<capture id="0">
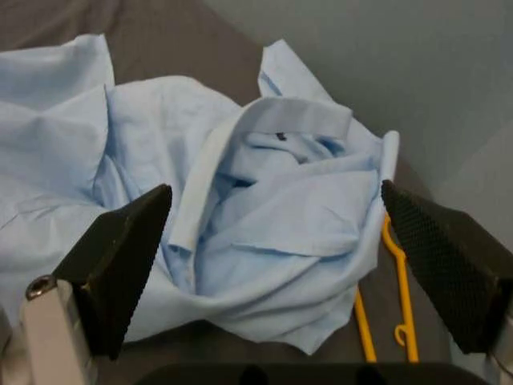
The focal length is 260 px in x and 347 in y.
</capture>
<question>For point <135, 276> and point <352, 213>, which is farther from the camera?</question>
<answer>point <352, 213></answer>
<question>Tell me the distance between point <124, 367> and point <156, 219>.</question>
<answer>~18.4cm</answer>
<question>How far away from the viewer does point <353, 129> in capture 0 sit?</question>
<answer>~39.6cm</answer>
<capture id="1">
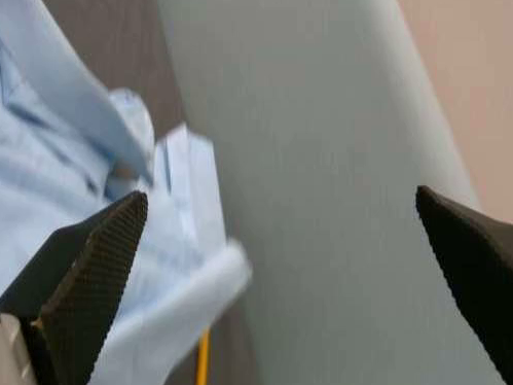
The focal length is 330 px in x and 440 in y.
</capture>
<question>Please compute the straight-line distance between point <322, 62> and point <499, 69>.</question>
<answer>~27.3cm</answer>
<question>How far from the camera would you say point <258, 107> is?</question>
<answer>~52.4cm</answer>
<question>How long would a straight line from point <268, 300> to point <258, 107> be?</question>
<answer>~22.3cm</answer>
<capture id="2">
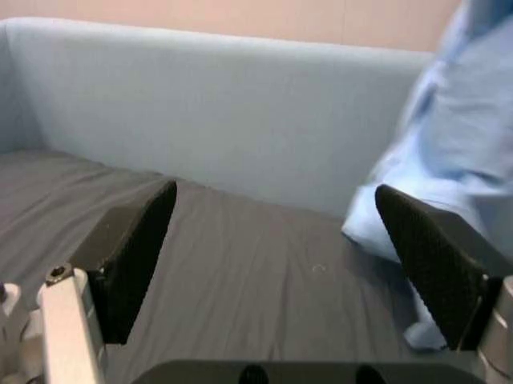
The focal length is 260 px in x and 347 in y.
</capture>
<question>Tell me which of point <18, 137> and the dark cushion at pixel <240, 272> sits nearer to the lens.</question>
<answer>the dark cushion at pixel <240, 272></answer>
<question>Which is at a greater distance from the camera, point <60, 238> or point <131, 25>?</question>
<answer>point <131, 25></answer>
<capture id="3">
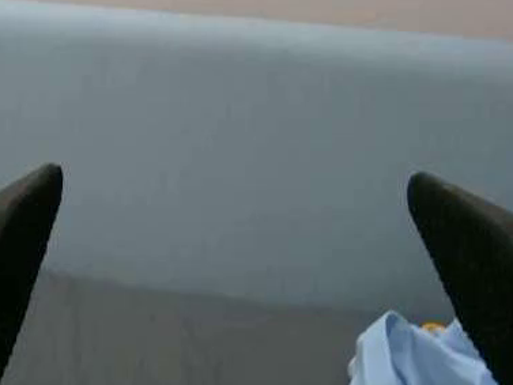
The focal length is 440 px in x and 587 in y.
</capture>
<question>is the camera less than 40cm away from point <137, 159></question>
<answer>no</answer>
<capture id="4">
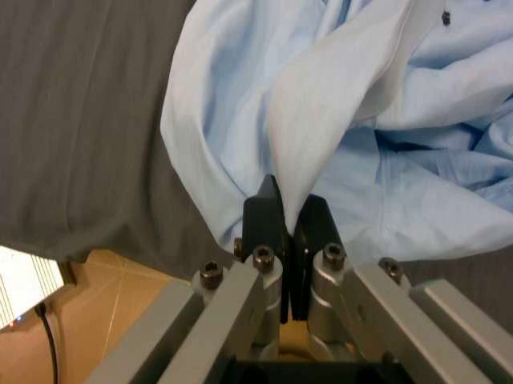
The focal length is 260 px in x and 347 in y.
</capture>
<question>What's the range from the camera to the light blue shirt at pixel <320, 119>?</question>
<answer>~11.2cm</answer>
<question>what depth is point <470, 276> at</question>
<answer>~23.3cm</answer>
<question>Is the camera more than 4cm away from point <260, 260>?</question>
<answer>yes</answer>
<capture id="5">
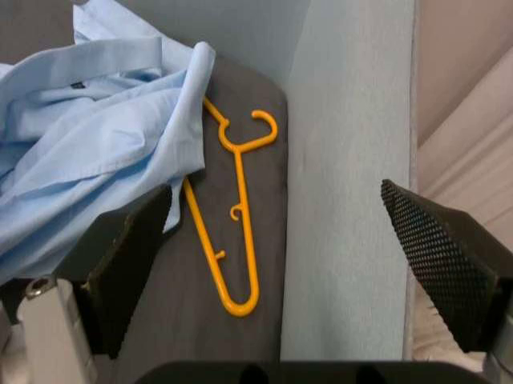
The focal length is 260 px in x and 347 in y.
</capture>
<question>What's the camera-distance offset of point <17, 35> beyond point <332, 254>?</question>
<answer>~14.2cm</answer>
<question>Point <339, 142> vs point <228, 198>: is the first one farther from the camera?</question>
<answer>no</answer>
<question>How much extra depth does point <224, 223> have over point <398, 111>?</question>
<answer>~7.8cm</answer>
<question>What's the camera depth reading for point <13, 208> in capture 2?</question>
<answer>~56.4cm</answer>
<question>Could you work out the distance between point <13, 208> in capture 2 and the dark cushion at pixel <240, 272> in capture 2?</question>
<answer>~51.4cm</answer>
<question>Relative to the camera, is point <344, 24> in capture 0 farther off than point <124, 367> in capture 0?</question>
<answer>yes</answer>
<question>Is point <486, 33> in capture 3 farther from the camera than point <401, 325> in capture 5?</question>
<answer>yes</answer>
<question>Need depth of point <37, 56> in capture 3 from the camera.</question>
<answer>~67.5cm</answer>
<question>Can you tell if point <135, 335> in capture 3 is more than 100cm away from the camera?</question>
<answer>no</answer>
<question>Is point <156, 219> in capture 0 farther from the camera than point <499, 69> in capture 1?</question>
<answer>no</answer>
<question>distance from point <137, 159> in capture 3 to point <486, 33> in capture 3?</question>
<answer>~64.0cm</answer>
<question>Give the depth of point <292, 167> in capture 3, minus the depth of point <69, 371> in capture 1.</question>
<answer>65.0cm</answer>
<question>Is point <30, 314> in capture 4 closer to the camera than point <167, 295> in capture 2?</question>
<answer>no</answer>
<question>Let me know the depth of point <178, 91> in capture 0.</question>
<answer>~31.7cm</answer>
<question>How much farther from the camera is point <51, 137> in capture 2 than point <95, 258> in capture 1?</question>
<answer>81.2cm</answer>
